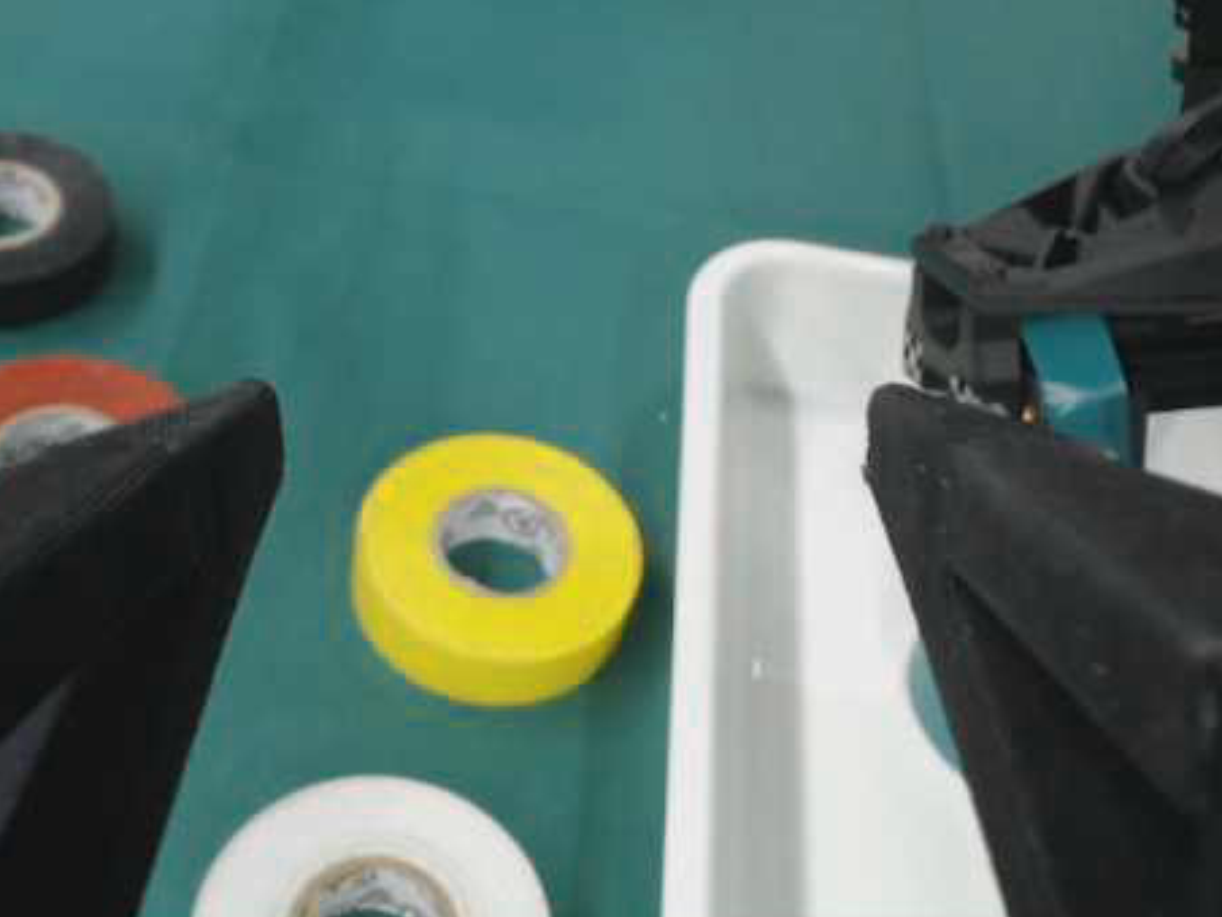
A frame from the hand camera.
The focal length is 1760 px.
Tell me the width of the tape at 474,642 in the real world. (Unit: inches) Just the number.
2.8
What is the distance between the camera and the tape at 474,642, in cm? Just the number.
41.8
